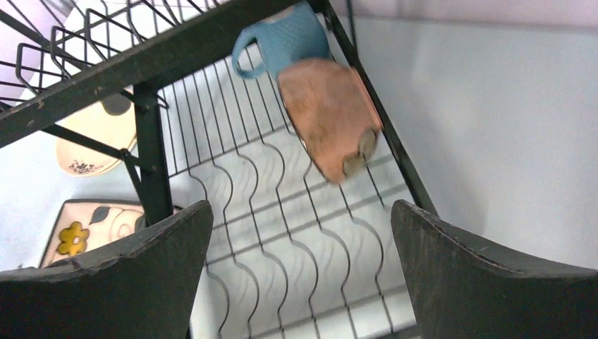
Where is the blue mug located with respect to the camera? Answer as x, y, z in centimeters, with axes x right, y down, z forward. (-1.4, -14.8, 33.8)
